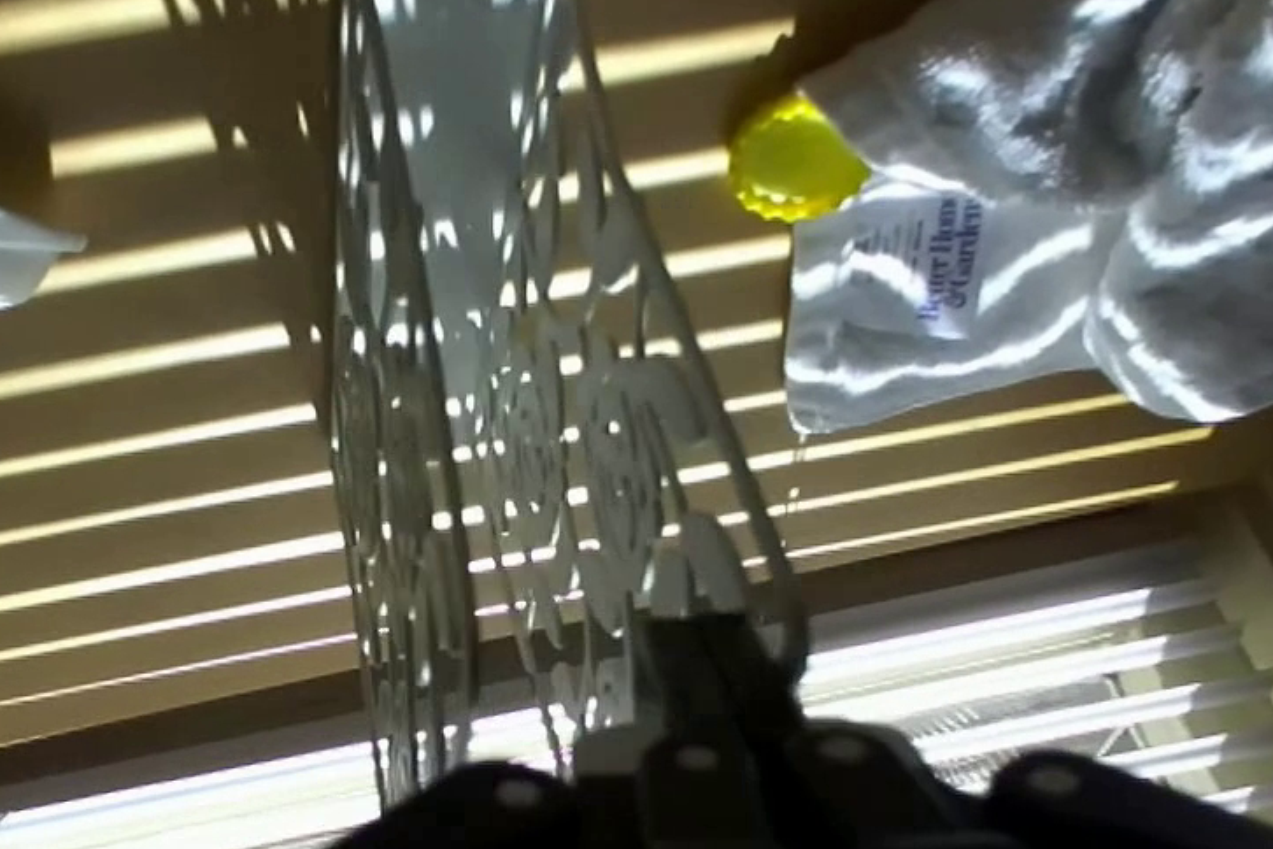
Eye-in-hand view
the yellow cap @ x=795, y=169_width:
26 millimetres
